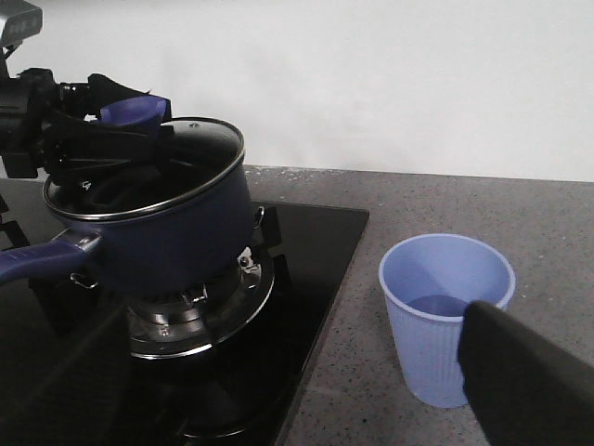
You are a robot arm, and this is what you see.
Q: Please say if the pot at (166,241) is on the left or right of the tool. Reply in plain English.
A: Confirmed: left.
Q: What lateral offset separates the purple knob from the gripper's fingertips? Answer in inches. Reply in plain English.
A: Just about 4.9 inches left.
Q: from the fingertips, is the light-blue cup under 4 inches away
A: nope
